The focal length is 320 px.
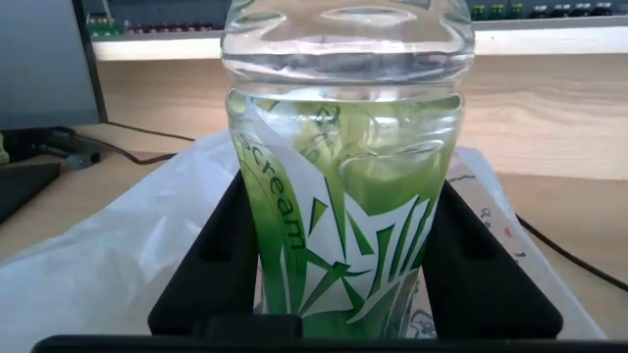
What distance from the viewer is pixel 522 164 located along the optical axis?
413mm

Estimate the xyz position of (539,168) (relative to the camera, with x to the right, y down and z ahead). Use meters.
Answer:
(0.293, -0.010, 0.411)

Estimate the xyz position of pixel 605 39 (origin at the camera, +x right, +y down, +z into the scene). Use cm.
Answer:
(24.6, -11.5, 26.8)

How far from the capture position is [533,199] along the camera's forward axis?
0.370m

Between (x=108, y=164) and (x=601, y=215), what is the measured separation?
648mm

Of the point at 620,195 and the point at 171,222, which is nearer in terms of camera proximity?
the point at 171,222

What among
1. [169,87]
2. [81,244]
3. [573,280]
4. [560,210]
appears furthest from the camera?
[169,87]

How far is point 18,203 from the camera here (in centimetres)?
39.5

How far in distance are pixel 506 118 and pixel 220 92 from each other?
14.80 inches

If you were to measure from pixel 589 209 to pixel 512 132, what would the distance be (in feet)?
0.380

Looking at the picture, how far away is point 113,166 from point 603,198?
65.2 centimetres

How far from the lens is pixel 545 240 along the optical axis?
30.7 centimetres

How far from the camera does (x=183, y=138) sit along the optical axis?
49.9cm

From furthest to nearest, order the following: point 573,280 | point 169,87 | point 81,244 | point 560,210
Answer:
point 169,87, point 560,210, point 573,280, point 81,244

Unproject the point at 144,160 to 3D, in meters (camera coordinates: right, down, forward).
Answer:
(-0.259, -0.024, 0.492)

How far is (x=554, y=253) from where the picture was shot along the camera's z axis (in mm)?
294

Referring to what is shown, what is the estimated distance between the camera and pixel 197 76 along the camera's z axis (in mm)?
445

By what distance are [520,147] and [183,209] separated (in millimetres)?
416

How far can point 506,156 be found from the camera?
1.354 ft

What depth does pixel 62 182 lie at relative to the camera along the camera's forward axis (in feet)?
1.483

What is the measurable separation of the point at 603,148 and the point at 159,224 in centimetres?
48.9

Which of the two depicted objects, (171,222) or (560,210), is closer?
(171,222)

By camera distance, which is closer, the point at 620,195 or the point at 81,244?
the point at 81,244
